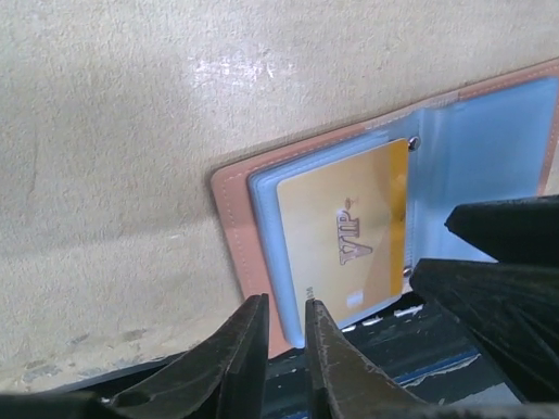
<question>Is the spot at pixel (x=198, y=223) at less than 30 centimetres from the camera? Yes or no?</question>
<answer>Yes.</answer>
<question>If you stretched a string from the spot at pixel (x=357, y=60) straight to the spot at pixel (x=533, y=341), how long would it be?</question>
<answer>Approx. 10.9 centimetres.</answer>
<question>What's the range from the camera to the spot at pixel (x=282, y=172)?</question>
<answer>Approx. 16.2 centimetres.</answer>
